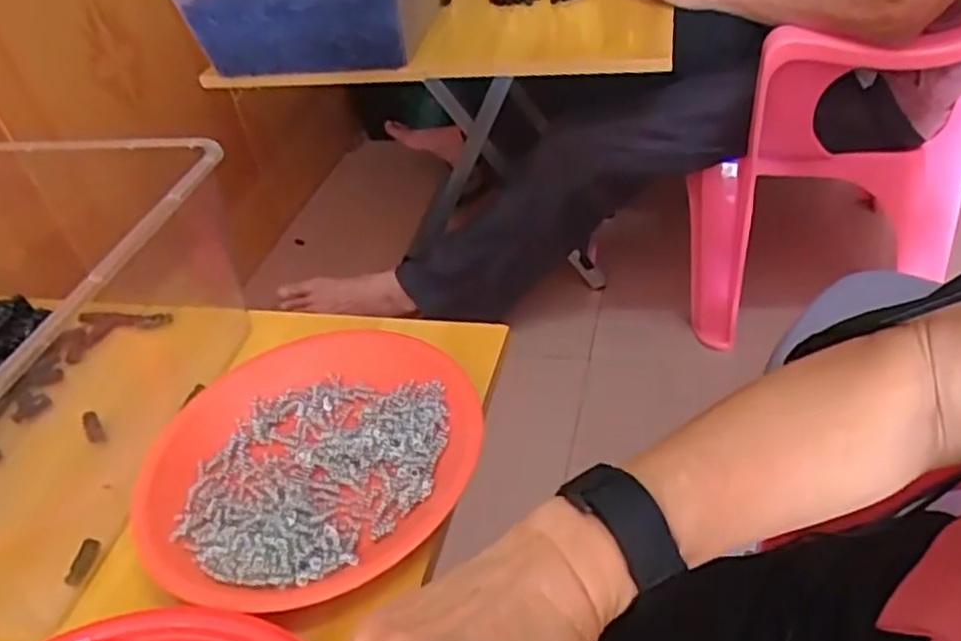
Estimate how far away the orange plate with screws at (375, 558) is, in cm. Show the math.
Edge pixels: (138, 471), (472, 471)
Actual size ≈ 19.9 cm
Size in the image = 472 - 138 = 334 px
Focal length ≈ 760 px
Distance from the camera = focal length · actual size / size in the image = 760 · 19.9 / 334 = 45.3 cm
